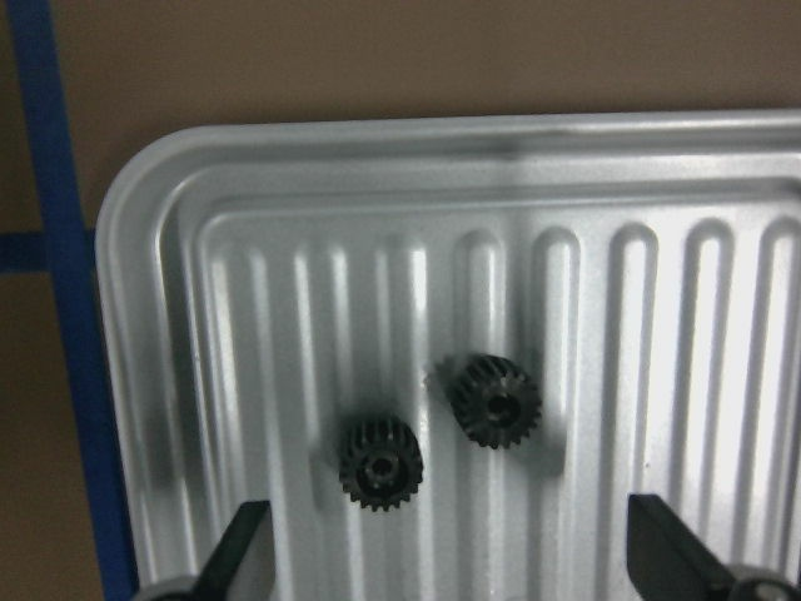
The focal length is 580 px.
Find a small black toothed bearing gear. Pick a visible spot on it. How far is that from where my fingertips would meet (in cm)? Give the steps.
Where the fingertips would meet: pixel (445, 510), depth ≈ 16.0 cm
Small black toothed bearing gear: pixel (379, 457), depth ≈ 15.5 cm
Forward = object depth − fingertip depth = 15.5 − 16.0 = -0.5 cm
Right of the fingertips ≈ -1.8 cm
Down from the fingertips ≈ -1.6 cm
Distance = √(forward² + right² + down²) = √((-0.5)² + (-1.8)² + (-1.6)²) = 2.5 cm
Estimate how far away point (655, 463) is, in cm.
16.9
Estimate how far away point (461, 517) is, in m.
0.169
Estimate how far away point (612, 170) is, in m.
0.151
